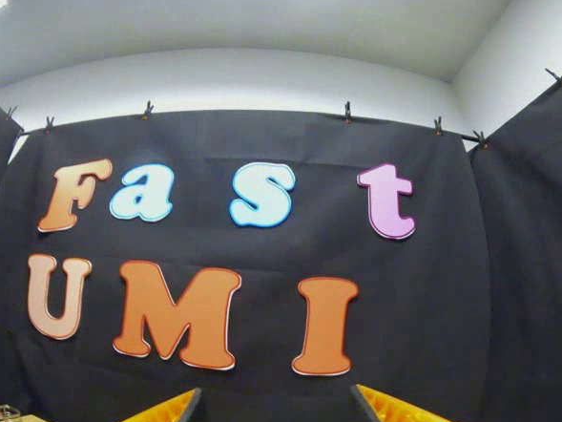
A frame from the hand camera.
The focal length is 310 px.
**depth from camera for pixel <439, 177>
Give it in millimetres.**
I'd say 784 mm.

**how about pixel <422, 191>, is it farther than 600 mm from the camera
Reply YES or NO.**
YES

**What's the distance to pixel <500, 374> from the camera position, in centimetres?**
Approximately 51.1 cm.

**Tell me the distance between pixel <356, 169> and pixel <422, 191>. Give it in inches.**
Approximately 7.6 in.

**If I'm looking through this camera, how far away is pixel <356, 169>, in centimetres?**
Estimated at 78.0 cm.

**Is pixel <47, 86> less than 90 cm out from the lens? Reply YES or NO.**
NO

